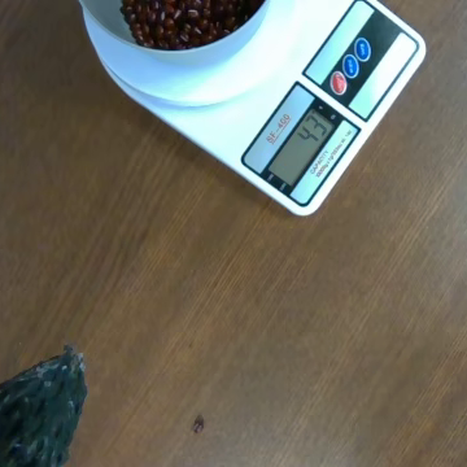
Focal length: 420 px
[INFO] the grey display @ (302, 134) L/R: right
